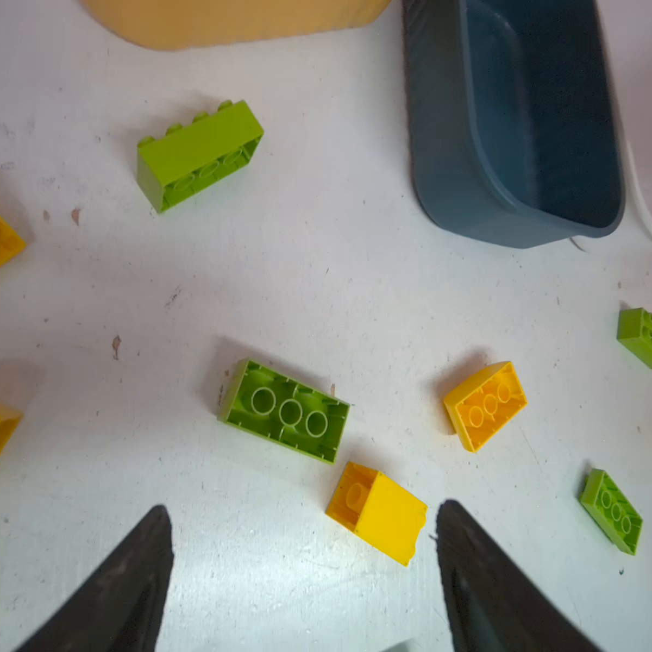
To touch the lime green lego at <650, 340>, would the camera have to travel farther than the green brick at <273, 406> is from it?
yes
In a photo editor, should I drag the lime green lego at <650, 340> left or right to bring it horizontally closer to the green brick at <273, 406>?
left
If the arm picks up objects in order from the left of the image to the right, which does it grab first, the lime green lego at <650, 340> or the green brick at <273, 406>?
the green brick
Subtracting the camera distance of the lime green lego at <650, 340> from that of the green brick at <273, 406>, is the result negative or positive?
negative
